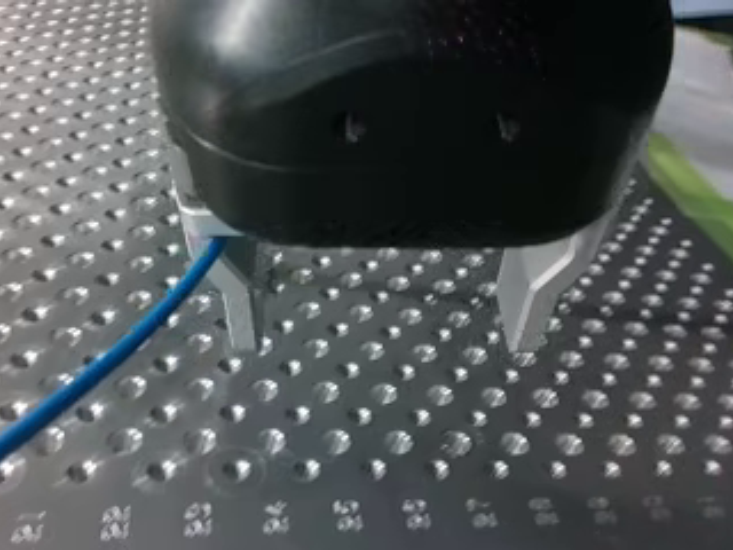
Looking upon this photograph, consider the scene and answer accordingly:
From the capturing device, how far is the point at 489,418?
23.0 centimetres

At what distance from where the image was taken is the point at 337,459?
0.659 ft

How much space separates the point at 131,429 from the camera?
19.1 centimetres

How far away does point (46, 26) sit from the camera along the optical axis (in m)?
0.396

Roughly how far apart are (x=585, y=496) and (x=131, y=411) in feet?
0.452

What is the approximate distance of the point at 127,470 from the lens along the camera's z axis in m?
0.180

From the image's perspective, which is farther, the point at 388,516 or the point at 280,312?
the point at 280,312

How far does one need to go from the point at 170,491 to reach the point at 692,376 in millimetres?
205

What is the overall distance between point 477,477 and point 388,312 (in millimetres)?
75

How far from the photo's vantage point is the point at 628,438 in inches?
9.44

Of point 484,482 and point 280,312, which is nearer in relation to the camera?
point 484,482

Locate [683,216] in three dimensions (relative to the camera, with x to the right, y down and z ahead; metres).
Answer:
(0.176, -0.032, 0.397)

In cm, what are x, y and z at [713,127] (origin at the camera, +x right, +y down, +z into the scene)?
(27.0, -11.5, 56.1)

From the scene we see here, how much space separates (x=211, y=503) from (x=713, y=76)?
71.4 cm

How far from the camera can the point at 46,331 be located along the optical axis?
212 millimetres

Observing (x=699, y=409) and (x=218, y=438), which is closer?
(x=218, y=438)

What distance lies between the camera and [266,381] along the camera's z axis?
21.8cm
